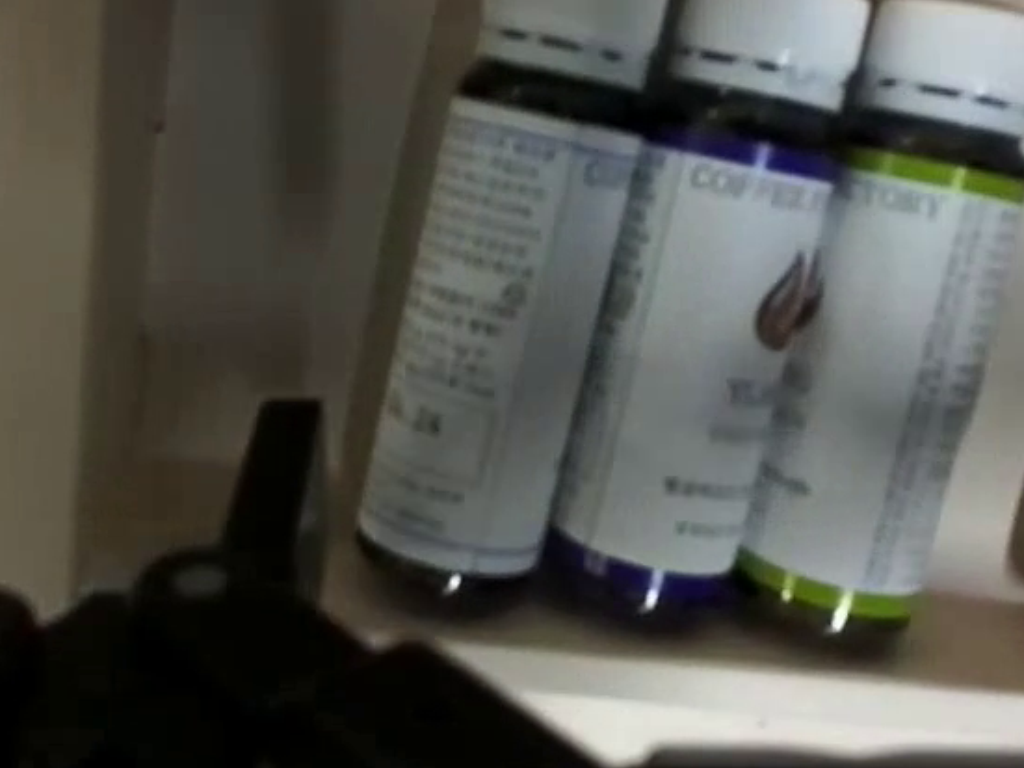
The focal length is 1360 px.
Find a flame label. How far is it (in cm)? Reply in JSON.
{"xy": [794, 300], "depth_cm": 16.4}
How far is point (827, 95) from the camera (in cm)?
16.2
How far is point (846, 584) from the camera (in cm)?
16.9
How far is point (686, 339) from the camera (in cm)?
16.3
